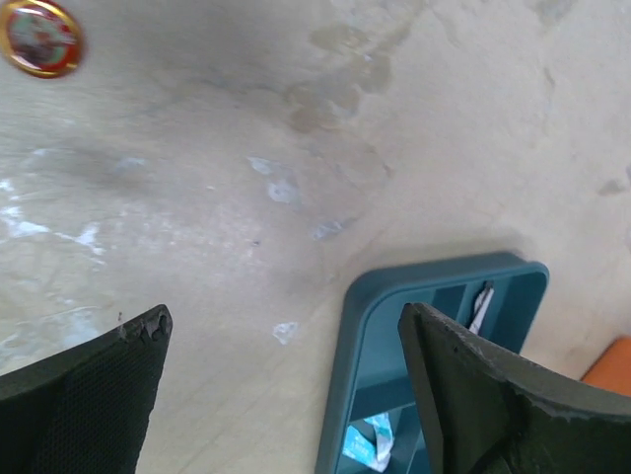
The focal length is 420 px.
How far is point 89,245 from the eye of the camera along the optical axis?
187 mm

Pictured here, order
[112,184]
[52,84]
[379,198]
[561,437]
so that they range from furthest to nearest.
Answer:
1. [379,198]
2. [112,184]
3. [52,84]
4. [561,437]

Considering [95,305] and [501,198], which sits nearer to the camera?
[95,305]

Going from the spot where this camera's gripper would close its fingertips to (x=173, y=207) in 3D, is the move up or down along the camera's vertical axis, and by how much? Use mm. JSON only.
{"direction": "up", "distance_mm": 40}

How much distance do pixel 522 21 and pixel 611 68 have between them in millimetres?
91

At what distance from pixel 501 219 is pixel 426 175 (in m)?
0.081

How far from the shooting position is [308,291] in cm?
25.0

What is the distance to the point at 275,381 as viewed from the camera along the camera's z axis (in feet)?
0.894

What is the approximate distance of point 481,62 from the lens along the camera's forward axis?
228 mm

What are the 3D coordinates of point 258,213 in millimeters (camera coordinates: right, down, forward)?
(-29, -12, 214)

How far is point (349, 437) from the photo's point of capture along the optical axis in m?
0.323

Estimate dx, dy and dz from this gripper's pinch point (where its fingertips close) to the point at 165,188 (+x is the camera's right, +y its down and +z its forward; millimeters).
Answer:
(-60, -48, 42)

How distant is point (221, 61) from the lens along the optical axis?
0.577 feet

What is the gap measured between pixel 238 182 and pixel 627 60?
0.265 meters

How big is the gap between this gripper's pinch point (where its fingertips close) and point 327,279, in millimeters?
105

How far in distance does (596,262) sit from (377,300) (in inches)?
9.93

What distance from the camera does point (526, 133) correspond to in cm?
26.6

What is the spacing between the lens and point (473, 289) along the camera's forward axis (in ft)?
1.022

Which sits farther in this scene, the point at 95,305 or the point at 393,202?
the point at 393,202

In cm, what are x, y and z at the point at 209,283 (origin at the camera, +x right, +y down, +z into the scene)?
(-5.5, 2.4, 22.1)

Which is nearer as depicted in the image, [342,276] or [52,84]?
[52,84]

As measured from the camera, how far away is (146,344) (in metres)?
0.123

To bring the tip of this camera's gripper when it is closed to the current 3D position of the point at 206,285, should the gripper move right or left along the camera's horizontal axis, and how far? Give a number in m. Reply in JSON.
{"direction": "left", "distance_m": 0.049}

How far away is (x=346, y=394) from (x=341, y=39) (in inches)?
7.92

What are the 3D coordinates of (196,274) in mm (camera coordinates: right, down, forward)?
(-61, 19, 215)

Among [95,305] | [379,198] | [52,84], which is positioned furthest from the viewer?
[379,198]

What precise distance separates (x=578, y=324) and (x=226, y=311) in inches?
13.96
